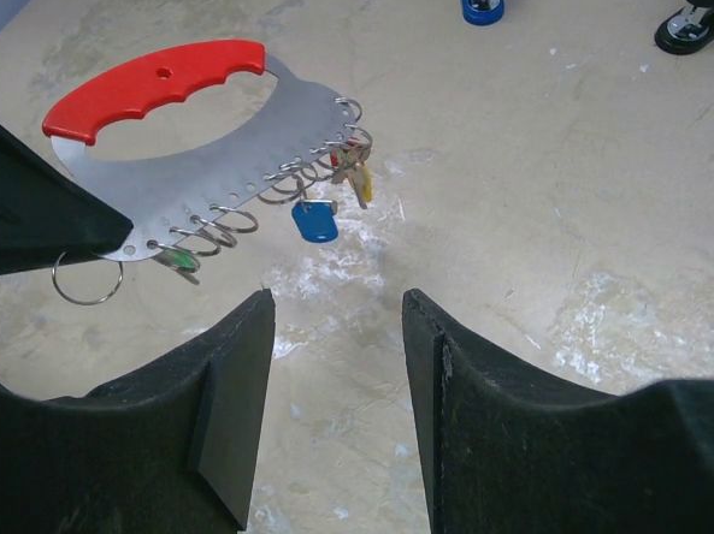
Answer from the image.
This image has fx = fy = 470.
If the gripper moves left in the camera's view, relative to the red plastic grip is it heading away from it or toward it? Toward it
For someone facing the lens head-on, which arm, right or left, could reach the red plastic grip without crossing their body? Right
From the middle of the image, which direction, left or right, should a sideways sweep go so that it reaches the border having never met the thin grey metal plate located at (158, 191)? Right
Trimming the image upward from its lower edge, which of the blue key located at (313, 214) or the red plastic grip is the last to be trimmed off? The red plastic grip
